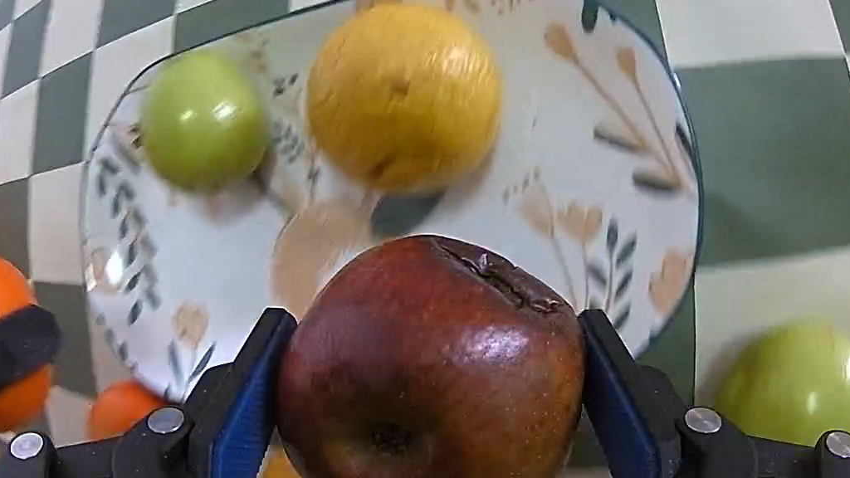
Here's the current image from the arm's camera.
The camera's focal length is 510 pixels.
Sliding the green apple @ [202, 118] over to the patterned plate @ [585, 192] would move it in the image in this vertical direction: down.
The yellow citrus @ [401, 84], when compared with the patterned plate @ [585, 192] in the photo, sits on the left.
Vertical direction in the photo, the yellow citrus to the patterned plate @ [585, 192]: down.
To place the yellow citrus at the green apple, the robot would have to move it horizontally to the left in the image.
